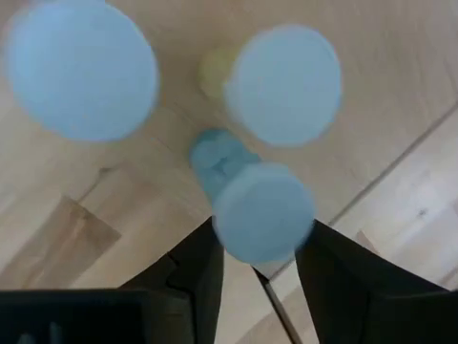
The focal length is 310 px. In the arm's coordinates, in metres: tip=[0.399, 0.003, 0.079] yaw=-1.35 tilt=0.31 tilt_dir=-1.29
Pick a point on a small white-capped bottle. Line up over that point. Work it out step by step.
Small white-capped bottle: pixel (262, 210)
Where the gripper would land: (205, 164)
Error right in the image ≈ -0.009 m (measured parallel to the ground, though from here the point appears right of the landing spot)
Error up in the image ≈ 0.018 m (measured parallel to the ground, though from here the point appears below the landing spot)
Image right, in the arm's axes = (cos(yaw), sin(yaw)) = (cos(-1.35), sin(-1.35)) = (0.219, -0.976)
Image up, in the arm's axes = (-sin(yaw), cos(yaw)) = (0.976, 0.219)
Move = error right × image right + error up × image up = -0.009 × (0.219, -0.976) + 0.018 × (0.976, 0.219) = (0.016, 0.013) m
Goal = tip + move = (0.399, 0.003) + (0.016, 0.013) = (0.415, 0.016) m
Length of the move = √(0.016² + 0.013²) = 0.021 m
Lined up to begin with (within 0.02 m)? 0.021 ≥ 0.02, so no
